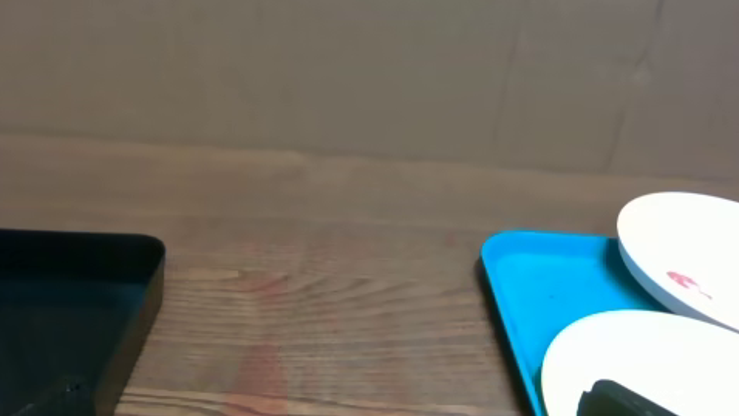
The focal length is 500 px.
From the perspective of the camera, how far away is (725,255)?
45.1cm

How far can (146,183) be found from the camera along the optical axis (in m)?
0.511

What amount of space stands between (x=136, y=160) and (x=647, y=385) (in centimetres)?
52.7

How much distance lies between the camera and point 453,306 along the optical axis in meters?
0.381

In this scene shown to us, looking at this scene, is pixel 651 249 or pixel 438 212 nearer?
pixel 651 249

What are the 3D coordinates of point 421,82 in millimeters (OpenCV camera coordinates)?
(59, -144, 590)

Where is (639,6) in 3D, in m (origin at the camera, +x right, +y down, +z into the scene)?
(0.286, -0.214, 0.557)

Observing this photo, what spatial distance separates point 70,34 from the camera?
0.559m

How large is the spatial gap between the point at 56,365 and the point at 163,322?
69 millimetres

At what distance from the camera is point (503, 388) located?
0.315 meters

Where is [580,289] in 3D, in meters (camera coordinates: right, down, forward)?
(0.167, 0.066, 0.408)

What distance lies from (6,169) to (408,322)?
45.9cm

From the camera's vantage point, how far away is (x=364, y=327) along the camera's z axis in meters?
0.352

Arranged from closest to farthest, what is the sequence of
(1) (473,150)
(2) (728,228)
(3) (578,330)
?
(3) (578,330)
(2) (728,228)
(1) (473,150)

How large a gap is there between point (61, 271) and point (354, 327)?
0.219 m

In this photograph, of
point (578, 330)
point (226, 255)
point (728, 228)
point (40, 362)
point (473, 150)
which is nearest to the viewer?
point (40, 362)

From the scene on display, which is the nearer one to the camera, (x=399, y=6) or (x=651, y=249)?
(x=651, y=249)

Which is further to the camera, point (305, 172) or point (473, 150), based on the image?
point (473, 150)

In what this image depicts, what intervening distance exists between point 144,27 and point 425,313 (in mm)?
449

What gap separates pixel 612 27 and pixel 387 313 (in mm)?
420

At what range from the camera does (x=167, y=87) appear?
58.8 centimetres

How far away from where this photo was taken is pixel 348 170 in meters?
0.577

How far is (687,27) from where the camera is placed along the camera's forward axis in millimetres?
567
